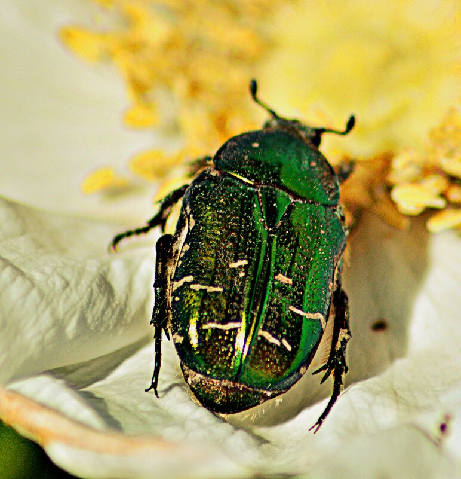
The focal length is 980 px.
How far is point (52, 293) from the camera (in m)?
0.062
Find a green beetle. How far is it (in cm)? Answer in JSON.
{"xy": [253, 269], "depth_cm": 5.8}
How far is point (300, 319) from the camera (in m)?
0.057
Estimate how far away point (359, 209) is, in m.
0.075
